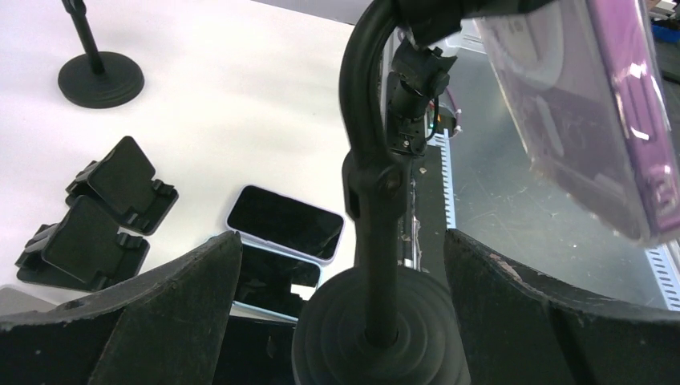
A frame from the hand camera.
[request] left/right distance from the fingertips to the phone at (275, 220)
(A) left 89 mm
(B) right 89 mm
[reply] (A)
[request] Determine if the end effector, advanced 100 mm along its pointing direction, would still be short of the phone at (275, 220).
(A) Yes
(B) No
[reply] (A)
